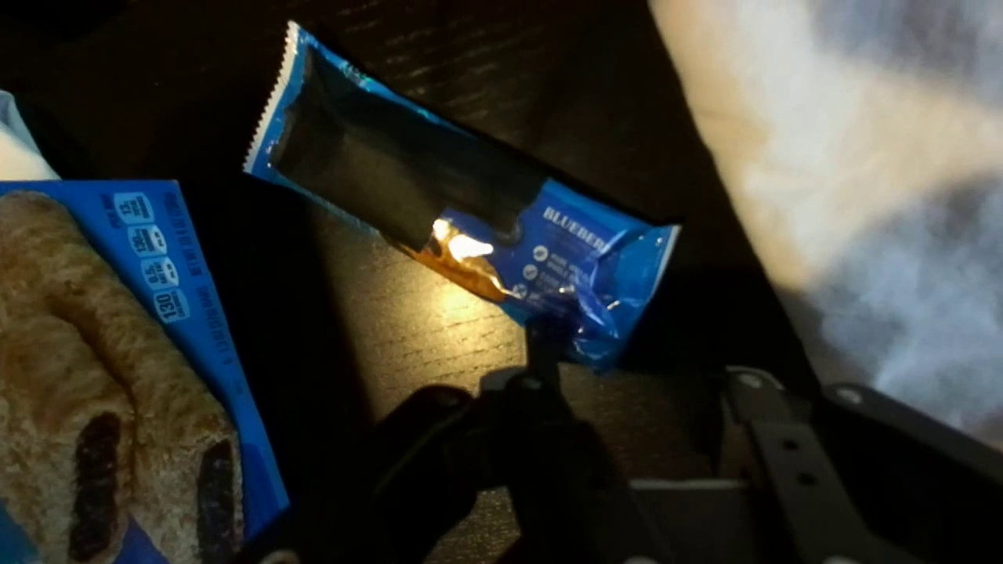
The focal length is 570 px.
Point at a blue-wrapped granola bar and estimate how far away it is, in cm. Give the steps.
Pixel: (463, 196)
Opposite edges: (418, 261), (483, 137)
Size in pixels = sqrt((483 - 418)^2 + (261 - 137)^2) = 140 px
True size ≈ 4.2 cm
Depth = focal length * true size / size in pixels = 570 * 4.2 / 140 = 17.1 cm
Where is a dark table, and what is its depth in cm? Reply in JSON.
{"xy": [414, 337], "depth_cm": 19.9}
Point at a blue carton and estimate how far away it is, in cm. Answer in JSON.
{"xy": [117, 369], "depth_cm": 17.0}
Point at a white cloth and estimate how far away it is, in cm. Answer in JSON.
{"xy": [847, 173], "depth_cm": 14.3}
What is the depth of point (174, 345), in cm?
18.9
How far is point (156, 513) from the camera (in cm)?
16.9
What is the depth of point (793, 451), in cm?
9.5
